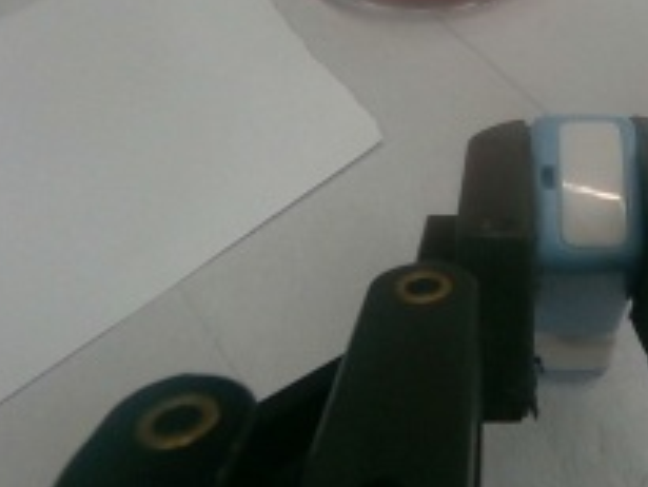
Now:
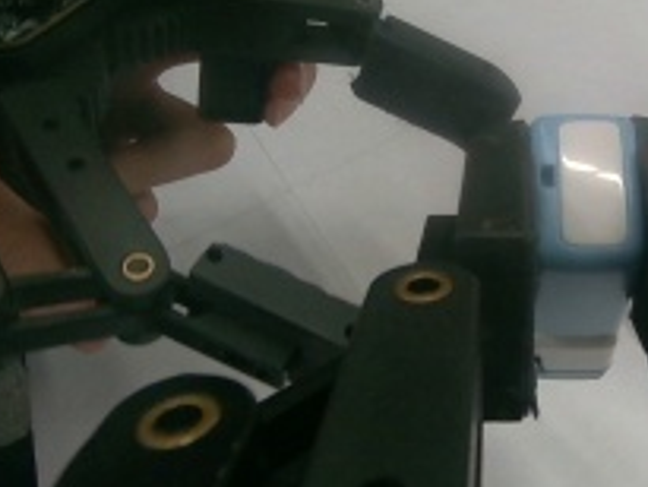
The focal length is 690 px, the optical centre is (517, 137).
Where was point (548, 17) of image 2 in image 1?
out of view
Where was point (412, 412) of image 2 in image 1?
on the gripper
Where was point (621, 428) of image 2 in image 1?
[234, 77]
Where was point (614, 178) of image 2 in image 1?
moved
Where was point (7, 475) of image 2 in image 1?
out of view
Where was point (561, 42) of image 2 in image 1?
out of view
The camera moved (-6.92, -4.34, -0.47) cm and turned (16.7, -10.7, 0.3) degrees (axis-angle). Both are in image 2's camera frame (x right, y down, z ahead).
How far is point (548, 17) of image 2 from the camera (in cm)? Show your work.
Match in image 1: out of view, so can't triangulate
Estimated depth ~ 37.6 cm
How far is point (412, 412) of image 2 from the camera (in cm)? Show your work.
Match in image 1: it moves with the camera, so can't triangulate
Estimated depth ~ 5.2 cm
